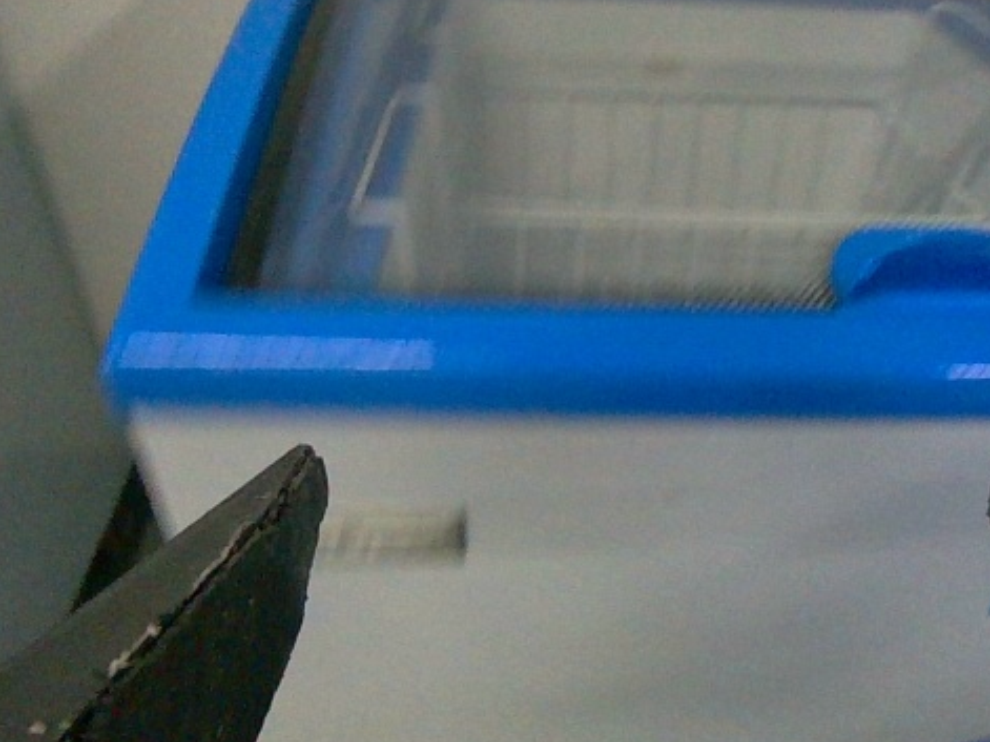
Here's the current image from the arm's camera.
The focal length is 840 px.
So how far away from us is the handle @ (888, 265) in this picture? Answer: I'd estimate 0.273 m.
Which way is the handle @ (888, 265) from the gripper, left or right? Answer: It's right for the handle @ (888, 265).
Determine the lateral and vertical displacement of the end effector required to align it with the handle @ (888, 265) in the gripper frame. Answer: The gripper should go 0.091 m to the right and 0.055 m down.
